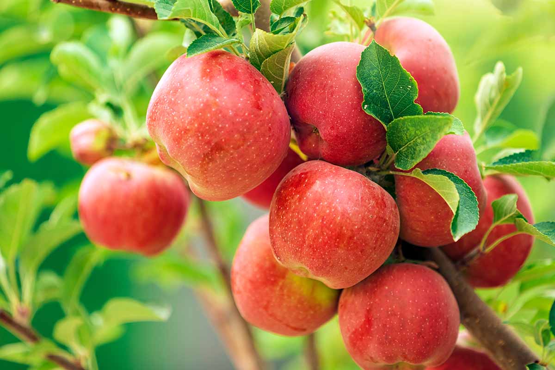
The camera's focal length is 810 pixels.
range to the apple at (218, 124) = 43 centimeters
the apple at (218, 124) → the green leaf at (386, 85) length = 9 centimeters
the green leaf at (386, 85) breadth = 3 centimeters
the apple at (218, 124) width (real) = 8 centimeters
